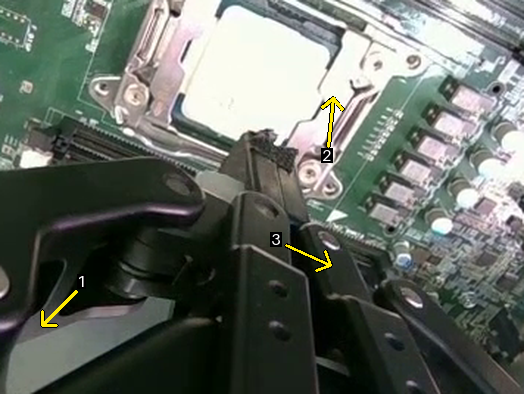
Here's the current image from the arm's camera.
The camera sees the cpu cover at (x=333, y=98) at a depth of 20 cm.
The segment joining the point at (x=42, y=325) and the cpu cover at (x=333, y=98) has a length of 14 cm.
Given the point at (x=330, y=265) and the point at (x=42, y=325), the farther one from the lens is the point at (x=330, y=265).
